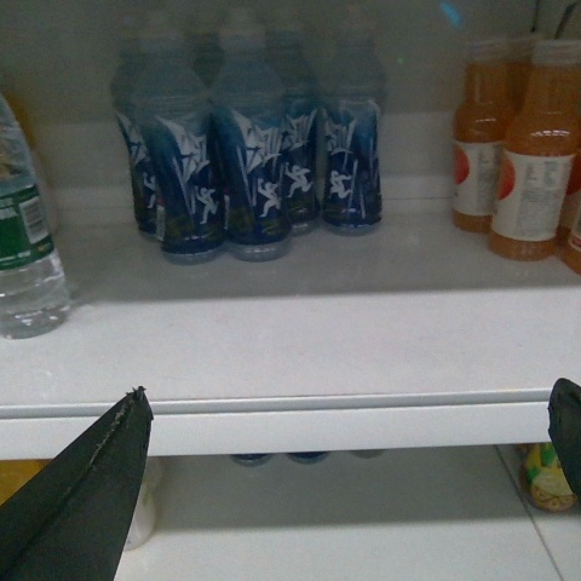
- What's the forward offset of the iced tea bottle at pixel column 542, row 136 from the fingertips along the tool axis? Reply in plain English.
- In the gripper's forward direction, the gap from the tips to the iced tea bottle at pixel column 542, row 136 measures 36.8 cm.
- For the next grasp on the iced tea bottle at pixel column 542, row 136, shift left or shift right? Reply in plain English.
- For alignment with the iced tea bottle at pixel column 542, row 136, the direction of travel is right.
